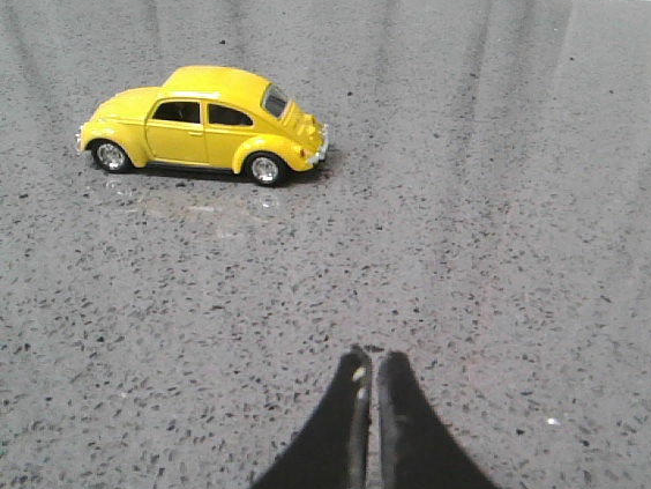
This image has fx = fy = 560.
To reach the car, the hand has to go left.
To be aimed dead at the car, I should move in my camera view up.
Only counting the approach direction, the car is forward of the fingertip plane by 15.2 centimetres.
